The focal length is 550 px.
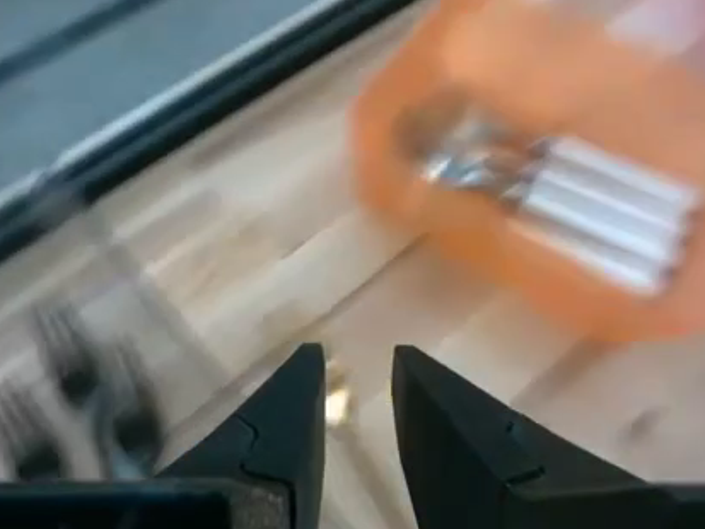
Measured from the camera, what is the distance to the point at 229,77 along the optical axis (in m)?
0.327

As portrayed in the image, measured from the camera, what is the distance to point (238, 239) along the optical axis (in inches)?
11.96

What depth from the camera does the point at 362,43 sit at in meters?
0.362

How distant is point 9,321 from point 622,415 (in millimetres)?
316

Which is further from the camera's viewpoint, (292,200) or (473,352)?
(292,200)

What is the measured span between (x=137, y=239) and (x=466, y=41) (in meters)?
0.221

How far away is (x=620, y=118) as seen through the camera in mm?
320

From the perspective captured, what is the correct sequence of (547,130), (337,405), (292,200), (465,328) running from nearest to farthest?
(337,405) < (465,328) < (292,200) < (547,130)

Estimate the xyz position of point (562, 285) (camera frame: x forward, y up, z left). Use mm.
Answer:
(276, -10, -101)

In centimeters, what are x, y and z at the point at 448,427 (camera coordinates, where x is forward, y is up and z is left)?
(7.3, -2.1, -1.2)

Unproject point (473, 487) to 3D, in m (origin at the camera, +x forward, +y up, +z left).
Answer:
(0.066, -0.026, -0.014)

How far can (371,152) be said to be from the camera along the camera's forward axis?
269 millimetres

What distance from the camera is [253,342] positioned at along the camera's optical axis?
28.2cm

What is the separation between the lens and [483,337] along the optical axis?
0.290m

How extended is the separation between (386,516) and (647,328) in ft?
0.493

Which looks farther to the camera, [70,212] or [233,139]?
[233,139]

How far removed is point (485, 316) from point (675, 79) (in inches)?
5.98

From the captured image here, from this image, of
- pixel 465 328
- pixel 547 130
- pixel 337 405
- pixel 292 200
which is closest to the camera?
pixel 337 405

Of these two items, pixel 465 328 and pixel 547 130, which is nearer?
pixel 465 328

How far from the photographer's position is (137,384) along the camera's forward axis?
26.8cm

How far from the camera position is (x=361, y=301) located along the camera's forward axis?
0.294 m

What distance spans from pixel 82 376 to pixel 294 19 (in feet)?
0.816

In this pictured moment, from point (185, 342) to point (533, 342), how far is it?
7.05 inches
